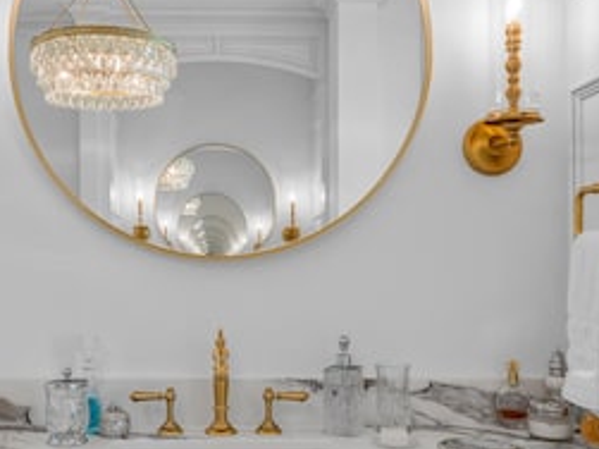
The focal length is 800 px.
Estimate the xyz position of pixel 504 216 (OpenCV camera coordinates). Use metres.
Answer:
(0.49, -0.02, 1.98)

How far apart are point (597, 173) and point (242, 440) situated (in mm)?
1009

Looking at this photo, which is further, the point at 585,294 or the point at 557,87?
the point at 557,87

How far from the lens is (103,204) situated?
1.88 meters

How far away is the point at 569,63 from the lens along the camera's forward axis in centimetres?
200

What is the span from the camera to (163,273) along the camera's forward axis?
6.28 feet

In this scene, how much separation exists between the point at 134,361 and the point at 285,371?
0.36m

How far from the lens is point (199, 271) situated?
1.92 m

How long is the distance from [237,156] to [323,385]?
1.89ft

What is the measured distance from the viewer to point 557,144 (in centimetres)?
199

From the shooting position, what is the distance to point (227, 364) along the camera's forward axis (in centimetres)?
188

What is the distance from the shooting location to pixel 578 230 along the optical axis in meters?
1.88

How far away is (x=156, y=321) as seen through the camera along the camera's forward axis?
1909mm

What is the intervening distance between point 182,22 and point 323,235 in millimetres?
603

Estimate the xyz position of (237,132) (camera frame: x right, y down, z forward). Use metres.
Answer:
(-0.15, -0.22, 1.89)

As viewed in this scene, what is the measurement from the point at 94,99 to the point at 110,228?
1.01 ft

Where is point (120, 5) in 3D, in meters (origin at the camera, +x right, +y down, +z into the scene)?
(-0.42, -0.51, 1.87)

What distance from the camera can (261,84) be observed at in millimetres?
1894

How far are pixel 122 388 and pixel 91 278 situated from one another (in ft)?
0.90
